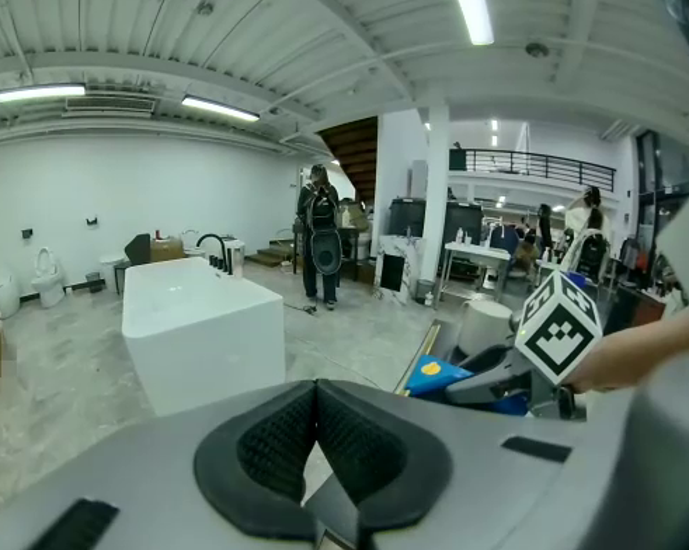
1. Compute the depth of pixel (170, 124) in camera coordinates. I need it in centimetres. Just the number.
220.6
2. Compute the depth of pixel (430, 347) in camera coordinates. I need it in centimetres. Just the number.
37.0
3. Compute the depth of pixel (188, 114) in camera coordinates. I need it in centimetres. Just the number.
252.8
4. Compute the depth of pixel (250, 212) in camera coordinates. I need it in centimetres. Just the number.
418.4
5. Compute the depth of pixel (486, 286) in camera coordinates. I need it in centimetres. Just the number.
273.0
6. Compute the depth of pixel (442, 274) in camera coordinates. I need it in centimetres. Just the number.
241.9
